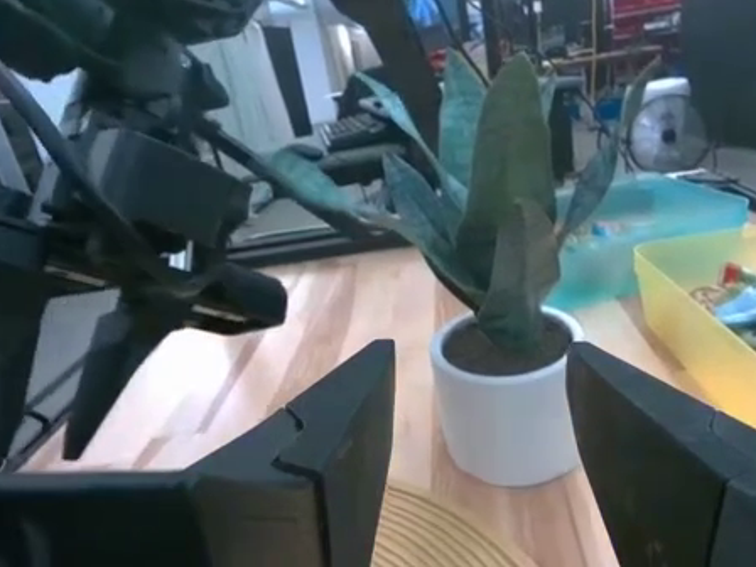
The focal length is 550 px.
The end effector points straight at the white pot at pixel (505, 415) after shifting 1.2 inches right and 4.9 inches down.
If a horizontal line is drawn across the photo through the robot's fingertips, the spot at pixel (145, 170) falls above it.
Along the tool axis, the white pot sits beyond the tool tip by 6.2 inches.
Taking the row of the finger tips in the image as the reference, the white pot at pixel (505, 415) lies below it.
